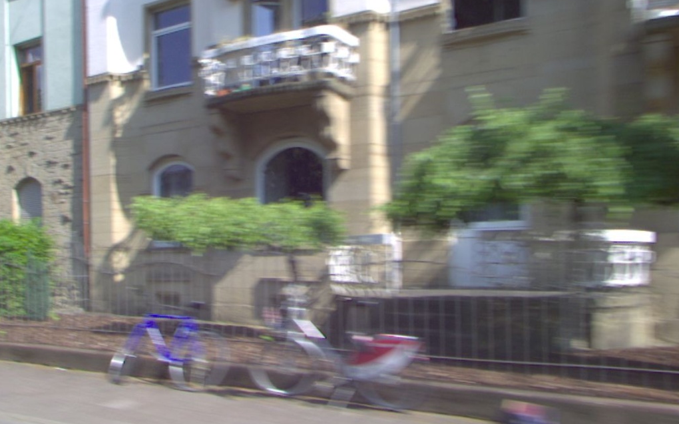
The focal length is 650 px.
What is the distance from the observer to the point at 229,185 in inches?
552

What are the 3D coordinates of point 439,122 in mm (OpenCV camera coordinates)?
(1789, -1560, 12448)

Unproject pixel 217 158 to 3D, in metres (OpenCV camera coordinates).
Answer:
(-2.69, -1.14, 14.21)

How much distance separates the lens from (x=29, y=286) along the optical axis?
41.7 ft

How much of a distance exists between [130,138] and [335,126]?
246 inches

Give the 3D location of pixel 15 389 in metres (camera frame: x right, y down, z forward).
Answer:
(-3.64, 1.91, 6.89)

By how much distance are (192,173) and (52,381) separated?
893 centimetres

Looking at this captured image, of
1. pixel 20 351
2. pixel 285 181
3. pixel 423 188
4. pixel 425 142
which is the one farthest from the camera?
pixel 285 181

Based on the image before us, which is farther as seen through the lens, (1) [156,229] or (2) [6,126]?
(2) [6,126]

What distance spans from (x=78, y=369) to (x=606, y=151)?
643 centimetres

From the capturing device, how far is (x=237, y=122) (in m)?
13.8

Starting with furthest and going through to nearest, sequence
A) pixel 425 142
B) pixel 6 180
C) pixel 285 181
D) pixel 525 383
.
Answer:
pixel 6 180 → pixel 285 181 → pixel 425 142 → pixel 525 383

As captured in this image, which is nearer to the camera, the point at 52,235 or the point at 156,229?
the point at 156,229

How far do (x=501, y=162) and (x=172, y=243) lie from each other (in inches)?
196

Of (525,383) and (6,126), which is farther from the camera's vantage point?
(6,126)

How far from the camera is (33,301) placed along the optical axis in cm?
1257

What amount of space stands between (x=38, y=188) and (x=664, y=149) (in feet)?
52.6

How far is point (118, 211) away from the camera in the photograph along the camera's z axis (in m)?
15.8

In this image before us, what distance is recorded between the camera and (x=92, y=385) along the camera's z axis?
7155 mm

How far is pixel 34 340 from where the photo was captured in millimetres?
8890

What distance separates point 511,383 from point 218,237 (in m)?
4.28

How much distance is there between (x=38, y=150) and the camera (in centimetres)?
1736

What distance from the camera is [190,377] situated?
7054 mm
